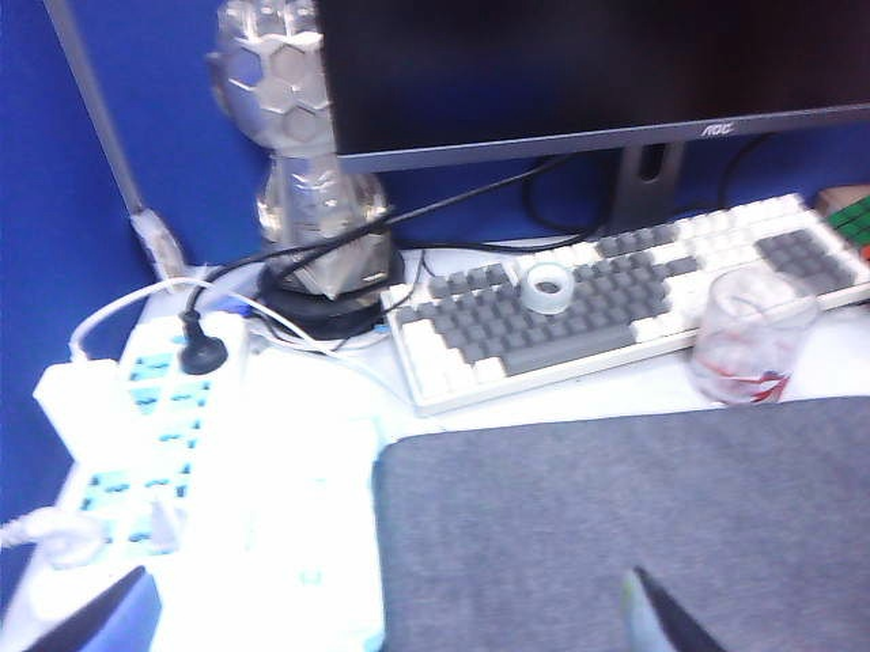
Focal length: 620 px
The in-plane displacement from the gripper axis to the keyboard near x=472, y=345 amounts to 2.7 centimeters right and 18.6 centimeters down.
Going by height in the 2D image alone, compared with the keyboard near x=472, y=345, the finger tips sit lower.
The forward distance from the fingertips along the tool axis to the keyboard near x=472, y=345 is 38.3 centimeters.
